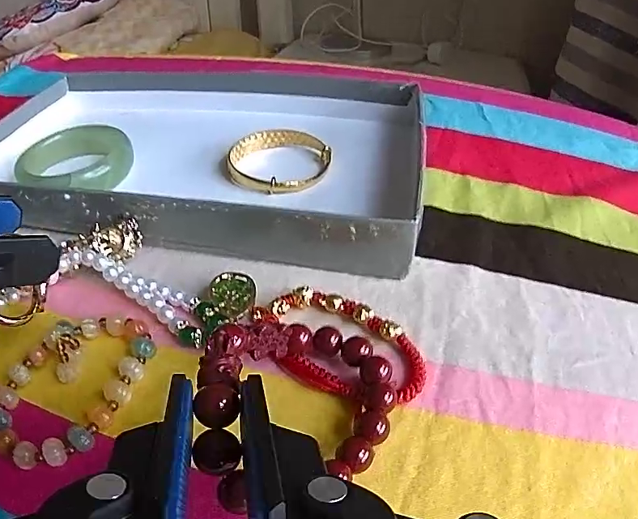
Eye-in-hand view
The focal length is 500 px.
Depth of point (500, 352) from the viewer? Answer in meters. 0.193 meters.
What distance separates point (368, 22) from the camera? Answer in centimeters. 104.1 centimeters.
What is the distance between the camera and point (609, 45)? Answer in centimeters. 63.4 centimeters.
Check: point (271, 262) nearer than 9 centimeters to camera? No.
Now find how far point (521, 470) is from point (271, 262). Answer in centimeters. 14.2 centimeters.
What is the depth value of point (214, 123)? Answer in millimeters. 344 millimeters.
